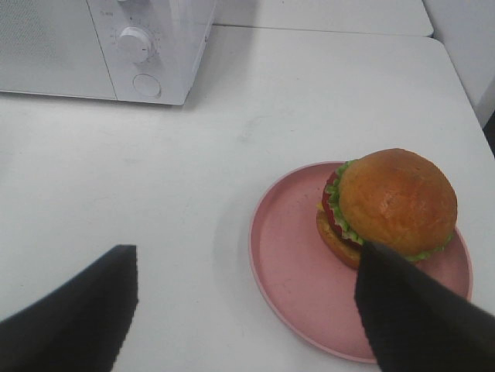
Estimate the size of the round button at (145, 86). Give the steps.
Real size ≈ 3.5 cm
Edge pixels: (134, 86), (160, 86)
Apparent size = 160 − 134 = 26 px
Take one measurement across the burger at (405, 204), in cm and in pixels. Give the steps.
Real size ≈ 12.5 cm
Edge pixels: (316, 215), (455, 198)
Apparent size = √((455 − 316)² + (215 − 198)²) = 140 px
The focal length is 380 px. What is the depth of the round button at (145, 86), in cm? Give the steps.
Depth = focal length × real size ÷ apparent size = 380 × 3.5 ÷ 26 = 51.2 cm
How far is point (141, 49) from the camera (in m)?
0.445
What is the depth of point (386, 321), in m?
0.101
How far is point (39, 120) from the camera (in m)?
0.524
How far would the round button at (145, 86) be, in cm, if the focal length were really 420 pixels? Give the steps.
Depth = focal length × real size ÷ apparent size = 420 × 3.5 ÷ 26 = 56.5 cm
